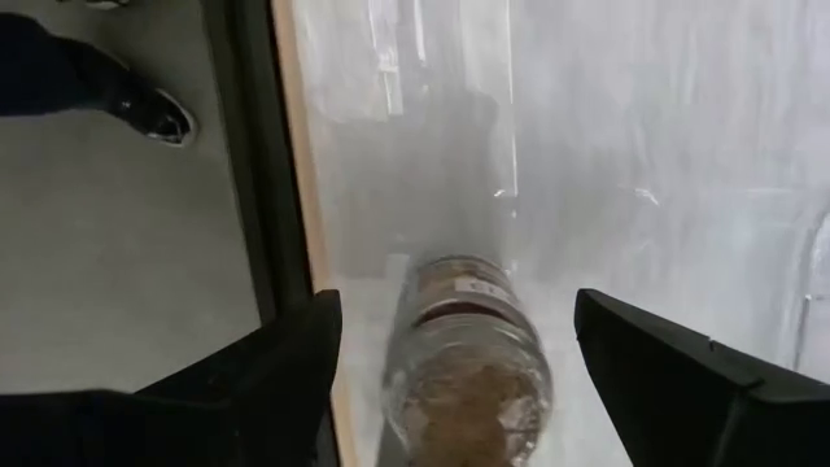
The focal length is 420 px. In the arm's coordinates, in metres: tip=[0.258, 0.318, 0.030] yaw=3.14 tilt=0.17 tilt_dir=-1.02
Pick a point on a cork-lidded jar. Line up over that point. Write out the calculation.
Cork-lidded jar: at (468, 357)
Going straight down, the gripper lands at: (463, 306)
Offset right in the image ~ 0.001 m
Offset up in the image ~ -0.003 m
Image right, in the arm's axes = (cos(yaw), sin(yaw)) = (cos(3.14), sin(3.14)) = (-1.000, 0.002)
Image up, in the arm's axes = (-sin(yaw), cos(yaw)) = (-0.002, -1.000)
Move = offset right * image right + offset up * image up = 0.001 * (-1.000, 0.002) + (-0.003) * (-0.002, -1.000) = (-0.001, 0.003) m
New position = tip + move = (0.258, 0.318) + (-0.001, 0.003) = (0.257, 0.321) m
Length of the move = sqrt((-0.001)**2 + 0.003**2) = 0.003 m
Lined up to begin with (within 0.02 m)? 0.003 < 0.02, so yes
